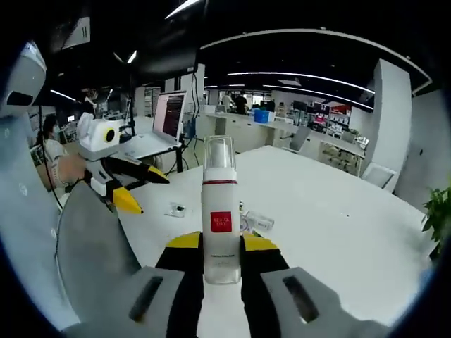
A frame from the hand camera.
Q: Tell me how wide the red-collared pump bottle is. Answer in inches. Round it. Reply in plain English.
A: Something like 1 inch.
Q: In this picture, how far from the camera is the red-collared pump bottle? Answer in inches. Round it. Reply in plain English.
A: It's 4 inches away.
